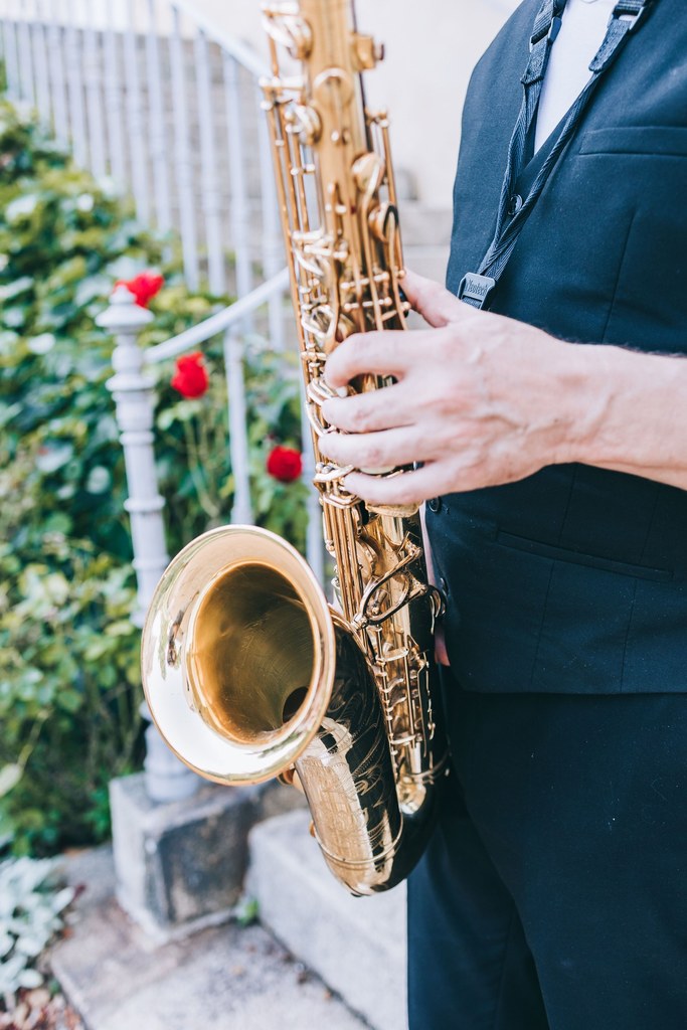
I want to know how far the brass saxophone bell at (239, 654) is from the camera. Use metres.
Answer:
0.928 metres
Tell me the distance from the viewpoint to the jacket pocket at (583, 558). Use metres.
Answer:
0.804 metres
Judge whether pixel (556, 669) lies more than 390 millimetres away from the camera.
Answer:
yes
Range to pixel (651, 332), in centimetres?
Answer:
76.7 centimetres
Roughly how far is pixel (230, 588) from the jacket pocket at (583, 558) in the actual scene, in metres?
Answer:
0.244 metres
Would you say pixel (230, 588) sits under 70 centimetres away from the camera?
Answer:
no
